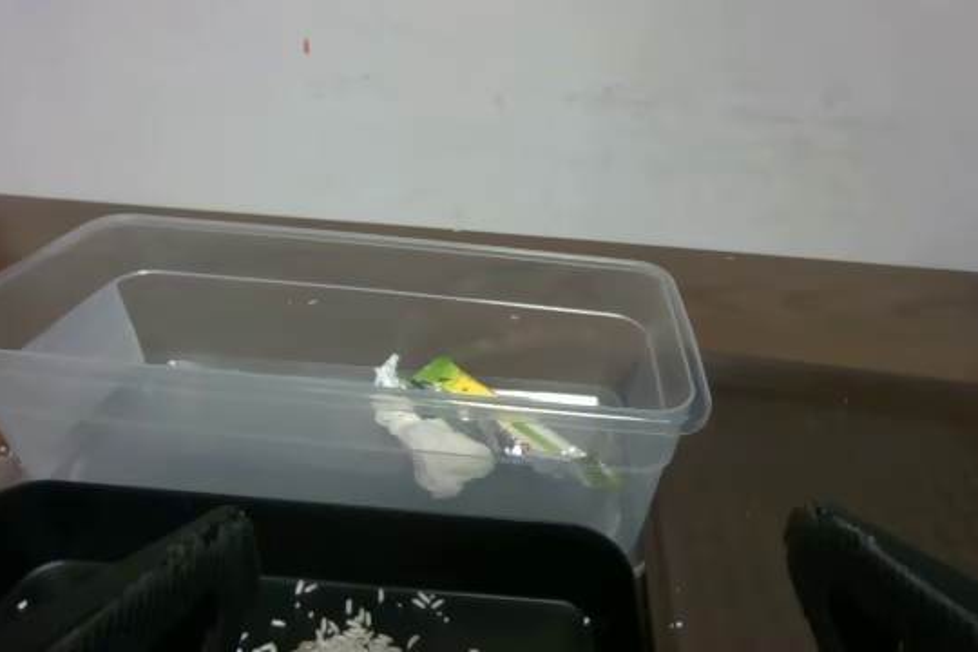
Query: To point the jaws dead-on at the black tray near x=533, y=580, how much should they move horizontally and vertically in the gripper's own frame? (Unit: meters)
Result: right: 0.007; down: 0.142
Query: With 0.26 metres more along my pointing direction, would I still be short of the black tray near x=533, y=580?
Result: nope
